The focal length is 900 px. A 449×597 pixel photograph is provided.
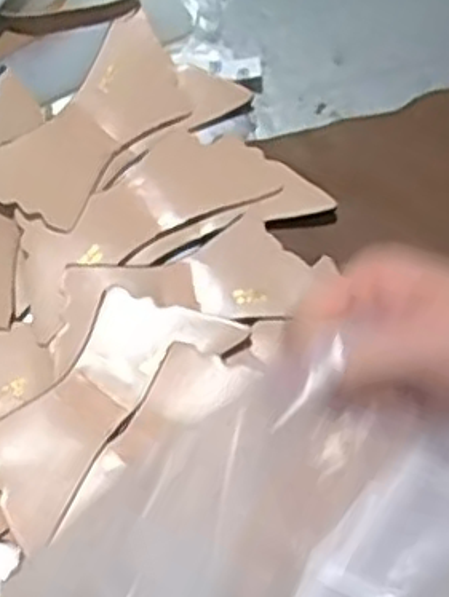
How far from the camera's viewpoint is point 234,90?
77.1 centimetres

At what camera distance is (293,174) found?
756 millimetres

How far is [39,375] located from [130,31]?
300 millimetres

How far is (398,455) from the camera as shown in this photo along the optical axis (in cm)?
36.6

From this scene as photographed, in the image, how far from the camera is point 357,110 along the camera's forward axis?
0.81 meters

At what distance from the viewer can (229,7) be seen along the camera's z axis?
32.09 inches

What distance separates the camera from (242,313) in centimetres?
70.4

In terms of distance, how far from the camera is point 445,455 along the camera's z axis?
1.203ft

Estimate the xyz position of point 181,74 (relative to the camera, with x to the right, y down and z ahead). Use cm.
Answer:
(-3.8, -19.0, 77.5)

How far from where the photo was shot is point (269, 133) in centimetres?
78.5

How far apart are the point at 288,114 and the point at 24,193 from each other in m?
0.24

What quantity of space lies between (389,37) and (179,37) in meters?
0.19

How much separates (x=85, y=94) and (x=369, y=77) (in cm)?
25.2

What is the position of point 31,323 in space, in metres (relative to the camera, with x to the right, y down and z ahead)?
(-0.149, 0.019, 0.682)

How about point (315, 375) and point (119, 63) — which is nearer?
point (315, 375)

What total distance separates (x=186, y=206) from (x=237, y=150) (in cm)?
6.7

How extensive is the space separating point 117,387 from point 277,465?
0.32 meters

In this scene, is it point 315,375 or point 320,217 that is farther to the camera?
point 320,217

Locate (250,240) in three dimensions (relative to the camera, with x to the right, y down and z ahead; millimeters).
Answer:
(19, -46, 728)

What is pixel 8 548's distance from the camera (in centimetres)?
61.6
